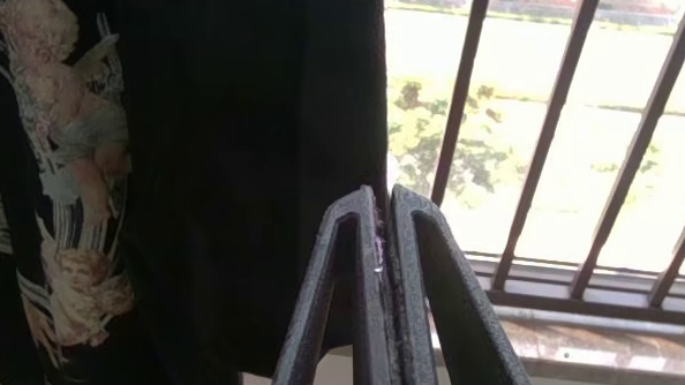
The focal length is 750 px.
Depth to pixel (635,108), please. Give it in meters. 1.046
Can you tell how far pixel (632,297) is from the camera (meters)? 1.237
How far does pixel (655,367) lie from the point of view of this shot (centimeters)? 120.6
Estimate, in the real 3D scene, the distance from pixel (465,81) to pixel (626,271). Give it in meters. 0.491
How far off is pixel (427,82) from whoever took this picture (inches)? 40.8
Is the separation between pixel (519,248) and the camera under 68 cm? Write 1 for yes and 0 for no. 0
